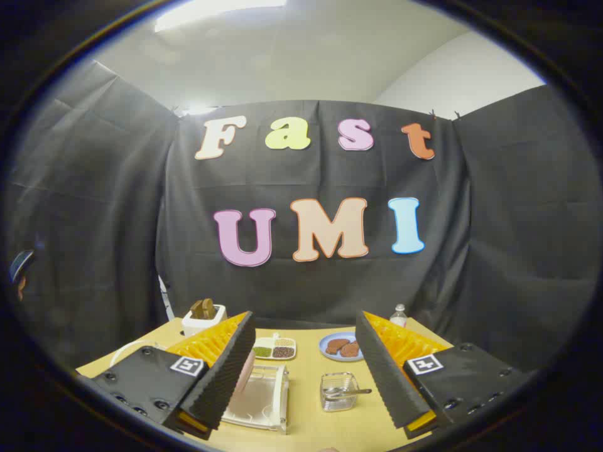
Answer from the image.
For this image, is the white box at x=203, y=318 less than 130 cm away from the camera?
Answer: yes
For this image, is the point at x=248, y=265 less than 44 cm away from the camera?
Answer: no
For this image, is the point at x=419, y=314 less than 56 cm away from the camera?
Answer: no
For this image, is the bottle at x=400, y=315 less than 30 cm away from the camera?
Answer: no
